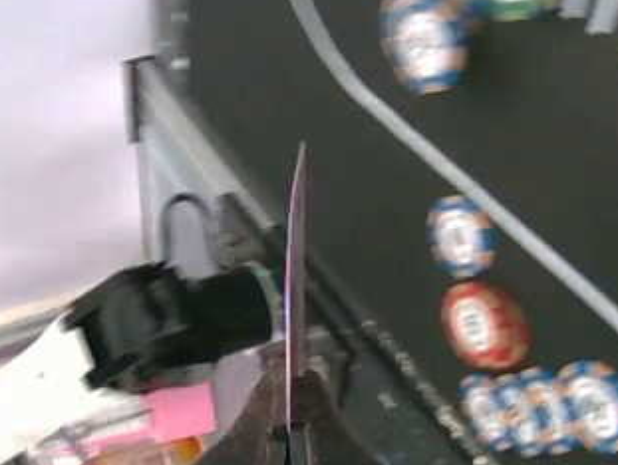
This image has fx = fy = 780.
Out of the spot at (384,231) and the spot at (545,223), which one is the farther away?

spot at (384,231)

Need depth of the spot at (412,128) from the camera. Answer in centimetres. Just the number.

39.1

Is the camera more than 52 cm away from the spot at (102,213)? Write 1 for yes and 0 for no.

1

What's the depth to the spot at (390,78) (centimetres)? Just the number.

39.8

For this image, determine the depth of the spot at (412,126). Answer in centimetres. Just the number.

39.1

What's the camera's distance to the spot at (467,138) (centimetres)? Just the number.

35.6

